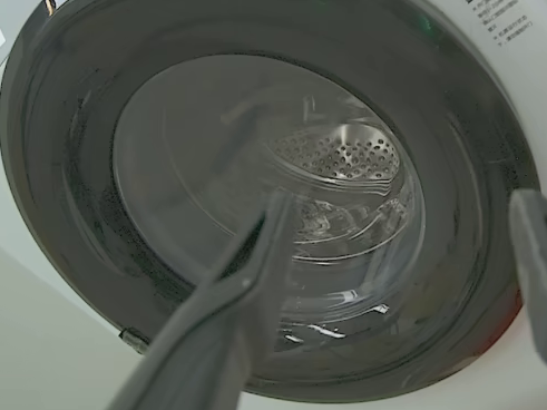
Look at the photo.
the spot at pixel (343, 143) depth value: 53.9 cm
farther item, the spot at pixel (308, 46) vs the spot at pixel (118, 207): the spot at pixel (118, 207)
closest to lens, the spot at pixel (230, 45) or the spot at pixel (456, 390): the spot at pixel (230, 45)
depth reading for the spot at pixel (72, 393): 138.6 cm
